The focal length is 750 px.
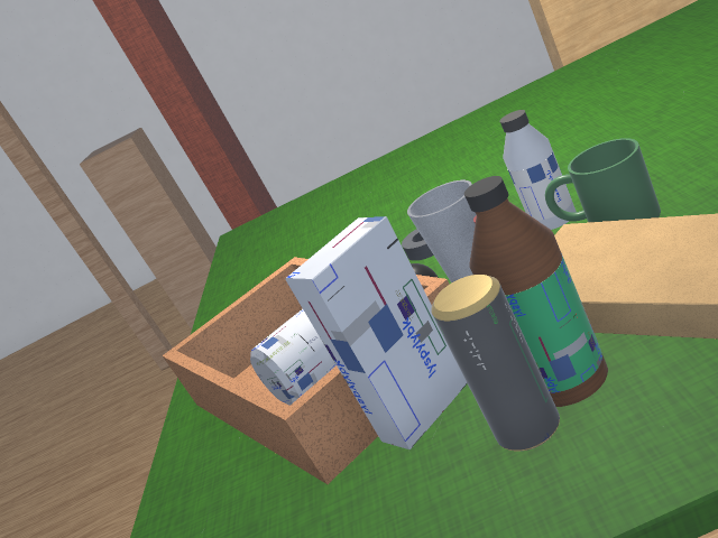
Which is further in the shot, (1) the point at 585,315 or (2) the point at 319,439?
(2) the point at 319,439

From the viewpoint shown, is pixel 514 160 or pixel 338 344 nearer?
pixel 338 344

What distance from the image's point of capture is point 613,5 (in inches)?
69.44

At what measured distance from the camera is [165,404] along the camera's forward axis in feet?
8.110

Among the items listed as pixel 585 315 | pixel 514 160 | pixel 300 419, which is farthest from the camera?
pixel 514 160

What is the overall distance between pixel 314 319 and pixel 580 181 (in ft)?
1.086

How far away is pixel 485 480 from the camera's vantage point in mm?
554

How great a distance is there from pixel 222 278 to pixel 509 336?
80.6 centimetres

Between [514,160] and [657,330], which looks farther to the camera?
[514,160]

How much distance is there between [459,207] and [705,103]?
1.430ft

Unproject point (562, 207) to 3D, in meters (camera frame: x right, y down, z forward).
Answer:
(0.233, -0.070, 0.843)

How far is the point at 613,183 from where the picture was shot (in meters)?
0.735

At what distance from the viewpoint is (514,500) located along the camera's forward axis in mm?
523

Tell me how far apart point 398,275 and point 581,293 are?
0.165 m

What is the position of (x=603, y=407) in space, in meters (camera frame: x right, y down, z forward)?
(0.186, 0.106, 0.560)

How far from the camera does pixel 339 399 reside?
0.640 meters

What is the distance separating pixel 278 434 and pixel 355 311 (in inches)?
5.96

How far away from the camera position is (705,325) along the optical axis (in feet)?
1.847

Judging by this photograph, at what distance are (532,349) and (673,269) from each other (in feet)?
0.496

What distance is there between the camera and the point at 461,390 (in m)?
0.666

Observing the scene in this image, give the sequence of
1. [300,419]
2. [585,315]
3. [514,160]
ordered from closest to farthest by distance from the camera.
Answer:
[585,315], [300,419], [514,160]

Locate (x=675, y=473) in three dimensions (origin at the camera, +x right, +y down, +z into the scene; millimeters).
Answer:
(206, 134, 475)

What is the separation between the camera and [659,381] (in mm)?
555
